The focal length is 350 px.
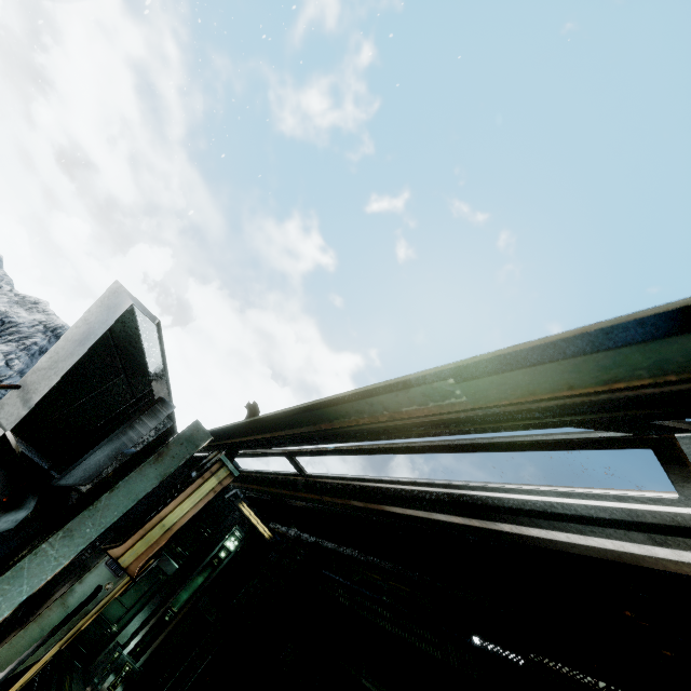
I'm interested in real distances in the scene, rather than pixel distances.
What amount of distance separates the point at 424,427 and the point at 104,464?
1.96m

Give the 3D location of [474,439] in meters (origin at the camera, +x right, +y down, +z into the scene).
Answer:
(0.75, 0.55, 2.01)

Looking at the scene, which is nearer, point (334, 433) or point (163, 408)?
point (334, 433)

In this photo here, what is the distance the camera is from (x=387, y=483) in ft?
10.0

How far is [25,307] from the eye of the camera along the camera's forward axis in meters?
13.4

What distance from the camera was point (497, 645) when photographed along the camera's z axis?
15.4 ft

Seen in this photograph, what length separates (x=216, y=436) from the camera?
203 centimetres

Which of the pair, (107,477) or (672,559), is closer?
(672,559)

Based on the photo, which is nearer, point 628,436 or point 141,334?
point 628,436

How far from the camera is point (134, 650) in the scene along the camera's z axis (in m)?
7.91

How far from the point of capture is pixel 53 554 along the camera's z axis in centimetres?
158

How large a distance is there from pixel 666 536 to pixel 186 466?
10273 millimetres

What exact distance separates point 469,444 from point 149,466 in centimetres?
184

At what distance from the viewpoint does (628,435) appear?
145 centimetres

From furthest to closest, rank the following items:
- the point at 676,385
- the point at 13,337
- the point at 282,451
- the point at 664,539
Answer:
the point at 13,337
the point at 282,451
the point at 664,539
the point at 676,385

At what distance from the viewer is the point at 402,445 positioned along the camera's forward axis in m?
2.48

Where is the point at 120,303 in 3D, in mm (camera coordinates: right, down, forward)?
(-992, -183, 1522)

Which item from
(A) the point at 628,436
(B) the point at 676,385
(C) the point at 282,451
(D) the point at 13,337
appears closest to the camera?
(B) the point at 676,385

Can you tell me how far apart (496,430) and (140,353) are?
1760 mm

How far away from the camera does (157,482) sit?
1.87 m

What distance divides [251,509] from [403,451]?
345 inches

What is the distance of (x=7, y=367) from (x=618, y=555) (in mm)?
15493

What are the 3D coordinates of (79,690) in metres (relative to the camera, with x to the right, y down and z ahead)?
(-5.29, 6.85, 6.86)
